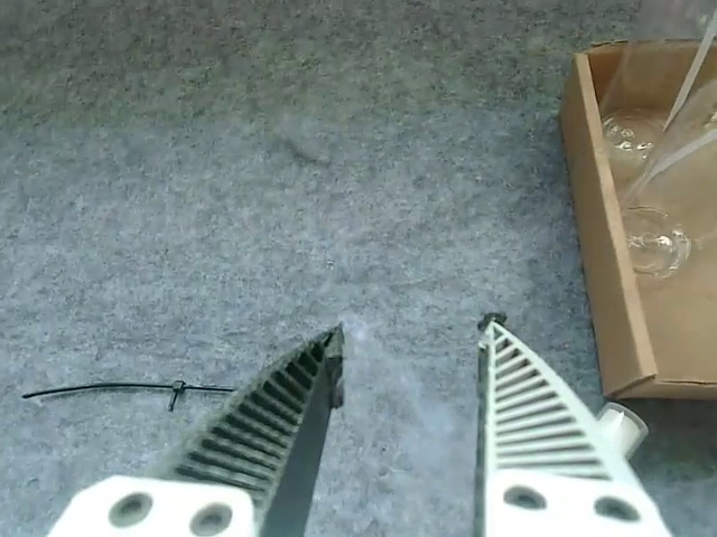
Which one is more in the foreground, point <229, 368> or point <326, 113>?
point <229, 368>

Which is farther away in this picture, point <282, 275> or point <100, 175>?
point <100, 175>

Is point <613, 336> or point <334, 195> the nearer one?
point <613, 336>

